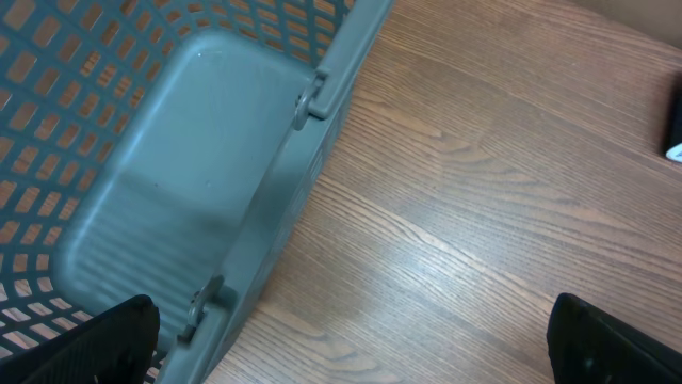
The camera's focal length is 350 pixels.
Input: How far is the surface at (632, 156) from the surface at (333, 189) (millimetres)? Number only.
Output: 376
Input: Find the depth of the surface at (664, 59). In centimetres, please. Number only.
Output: 45.0
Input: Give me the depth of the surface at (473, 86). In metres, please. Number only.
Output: 0.450
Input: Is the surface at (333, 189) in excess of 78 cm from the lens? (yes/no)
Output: no
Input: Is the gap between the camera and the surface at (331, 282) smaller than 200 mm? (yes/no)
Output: no
